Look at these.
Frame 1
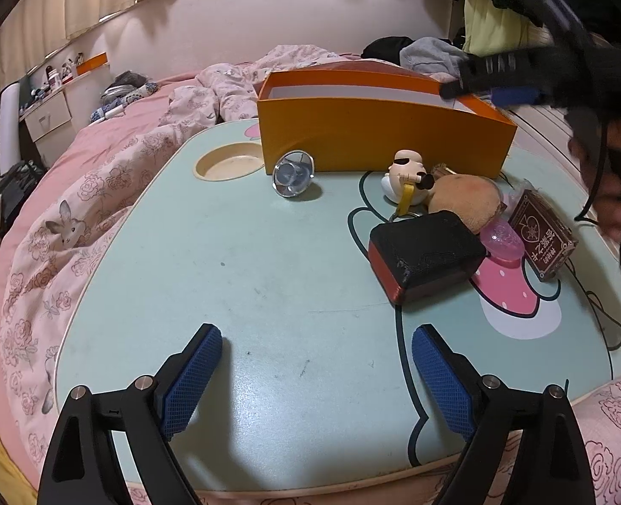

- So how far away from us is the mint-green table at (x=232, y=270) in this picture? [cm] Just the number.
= 14.8
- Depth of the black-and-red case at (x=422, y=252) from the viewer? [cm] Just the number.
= 11.8
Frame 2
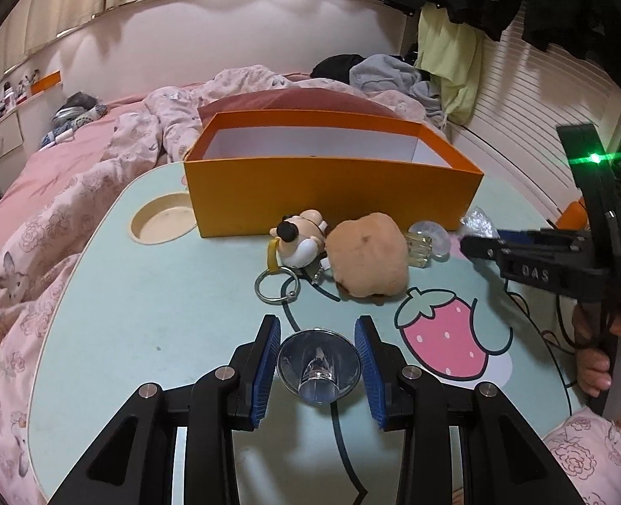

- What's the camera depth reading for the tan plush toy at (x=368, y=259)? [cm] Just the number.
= 14.8
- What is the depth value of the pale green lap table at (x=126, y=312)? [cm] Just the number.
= 13.5
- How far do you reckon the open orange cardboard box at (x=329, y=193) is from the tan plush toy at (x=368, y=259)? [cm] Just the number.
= 5.8
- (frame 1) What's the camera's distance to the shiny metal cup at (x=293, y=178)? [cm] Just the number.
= 17.6
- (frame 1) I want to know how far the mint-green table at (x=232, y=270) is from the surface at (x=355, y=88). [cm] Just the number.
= 25.1
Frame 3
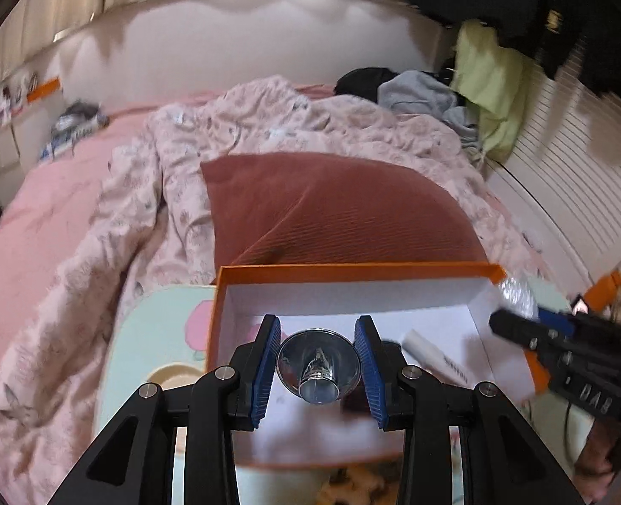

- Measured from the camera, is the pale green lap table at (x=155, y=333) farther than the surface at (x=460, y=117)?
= No
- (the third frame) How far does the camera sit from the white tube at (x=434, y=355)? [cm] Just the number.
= 18.5
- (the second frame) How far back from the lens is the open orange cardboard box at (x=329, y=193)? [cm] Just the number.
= 17.9
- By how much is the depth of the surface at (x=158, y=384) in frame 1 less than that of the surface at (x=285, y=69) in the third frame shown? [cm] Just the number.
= 86.1
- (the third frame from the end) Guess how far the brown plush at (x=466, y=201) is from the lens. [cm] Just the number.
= 14.6
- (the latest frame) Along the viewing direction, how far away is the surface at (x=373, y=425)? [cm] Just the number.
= 15.4
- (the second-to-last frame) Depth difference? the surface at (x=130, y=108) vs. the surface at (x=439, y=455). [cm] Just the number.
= 79.3
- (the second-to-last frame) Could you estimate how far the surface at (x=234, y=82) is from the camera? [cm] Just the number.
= 71.3
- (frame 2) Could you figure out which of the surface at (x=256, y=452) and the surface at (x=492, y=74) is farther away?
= surface at (x=492, y=74)
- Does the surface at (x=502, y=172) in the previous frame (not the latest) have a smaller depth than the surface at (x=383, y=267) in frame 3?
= No
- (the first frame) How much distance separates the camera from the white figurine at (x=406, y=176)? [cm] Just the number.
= 15.9
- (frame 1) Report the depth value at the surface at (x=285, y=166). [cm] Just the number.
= 17.8
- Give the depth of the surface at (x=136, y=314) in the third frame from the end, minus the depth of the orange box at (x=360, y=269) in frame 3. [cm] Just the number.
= -5.3
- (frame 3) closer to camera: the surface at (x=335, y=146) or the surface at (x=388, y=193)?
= surface at (x=388, y=193)
